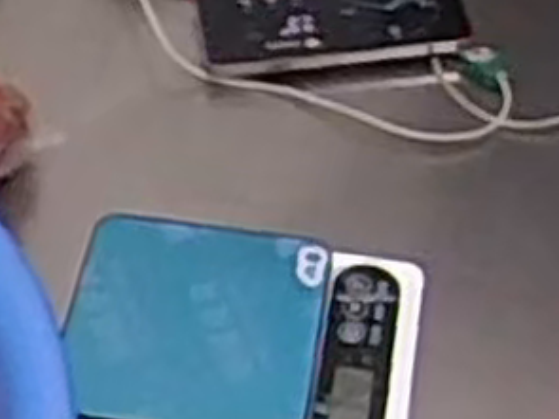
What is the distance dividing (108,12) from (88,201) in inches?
5.94

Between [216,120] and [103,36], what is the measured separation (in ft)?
0.306

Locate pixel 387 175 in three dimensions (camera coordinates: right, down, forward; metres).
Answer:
(0.063, -0.020, 0.868)

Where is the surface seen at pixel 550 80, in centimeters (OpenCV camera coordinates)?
(16.4, -7.8, 89.1)

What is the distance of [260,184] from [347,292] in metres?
0.138

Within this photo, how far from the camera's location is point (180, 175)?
85.9 centimetres

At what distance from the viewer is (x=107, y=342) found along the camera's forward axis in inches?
28.04

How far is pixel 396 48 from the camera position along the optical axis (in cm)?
90.8

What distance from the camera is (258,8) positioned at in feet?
2.990

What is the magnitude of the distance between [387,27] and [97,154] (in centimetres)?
20.3

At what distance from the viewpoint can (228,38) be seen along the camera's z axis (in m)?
0.894

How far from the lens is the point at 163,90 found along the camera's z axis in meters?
0.898

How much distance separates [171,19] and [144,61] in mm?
41

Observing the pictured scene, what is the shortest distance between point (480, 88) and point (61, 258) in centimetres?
27.3

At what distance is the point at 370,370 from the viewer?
2.383 ft

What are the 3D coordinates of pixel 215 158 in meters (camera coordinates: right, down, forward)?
(-0.038, -0.030, 0.868)

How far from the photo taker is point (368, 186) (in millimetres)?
869

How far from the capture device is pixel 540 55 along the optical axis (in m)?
0.903
